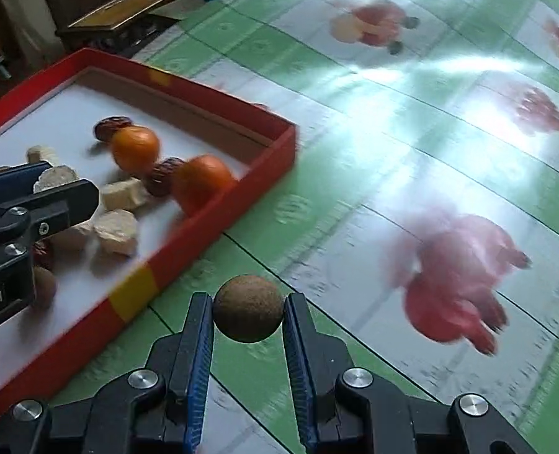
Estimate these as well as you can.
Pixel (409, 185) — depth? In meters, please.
Depth: 0.232 meters.
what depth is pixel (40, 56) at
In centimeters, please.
155.3 centimeters or so.
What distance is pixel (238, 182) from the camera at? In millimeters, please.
About 199 millimeters from the camera.
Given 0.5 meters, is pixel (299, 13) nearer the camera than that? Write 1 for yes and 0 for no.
1
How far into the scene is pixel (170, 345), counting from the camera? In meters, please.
Approximately 0.093 meters.
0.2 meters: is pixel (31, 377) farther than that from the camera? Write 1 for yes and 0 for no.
0
